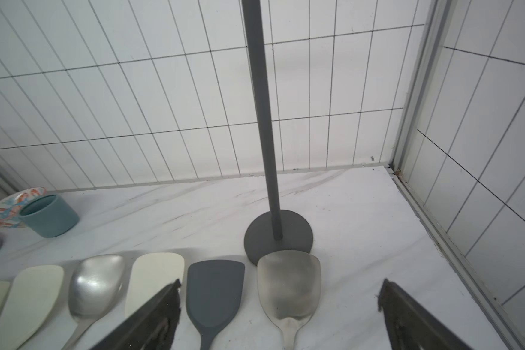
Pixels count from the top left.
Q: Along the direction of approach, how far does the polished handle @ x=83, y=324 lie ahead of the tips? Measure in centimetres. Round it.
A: Estimated 12 centimetres.
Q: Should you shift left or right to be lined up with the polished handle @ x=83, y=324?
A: The polished handle @ x=83, y=324? left.
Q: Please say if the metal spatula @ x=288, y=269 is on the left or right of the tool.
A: Right.
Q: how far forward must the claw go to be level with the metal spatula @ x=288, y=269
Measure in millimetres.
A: The metal spatula @ x=288, y=269 is 170 millimetres ahead.
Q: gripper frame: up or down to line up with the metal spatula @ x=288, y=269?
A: Go down.
